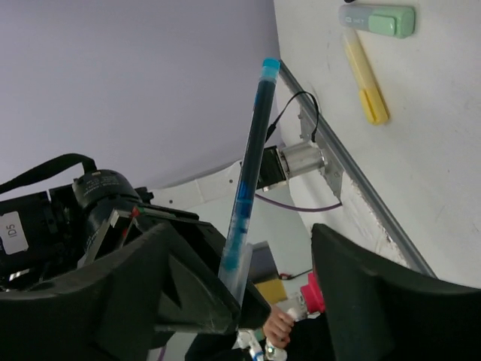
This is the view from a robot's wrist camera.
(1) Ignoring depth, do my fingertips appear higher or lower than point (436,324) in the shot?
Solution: higher
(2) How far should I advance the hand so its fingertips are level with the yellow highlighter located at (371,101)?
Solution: approx. 8.2 inches
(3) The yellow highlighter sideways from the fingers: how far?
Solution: 5.8 inches to the right
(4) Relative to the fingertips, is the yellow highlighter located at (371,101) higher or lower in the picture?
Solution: higher
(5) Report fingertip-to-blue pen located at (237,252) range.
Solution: approx. 0.5 inches
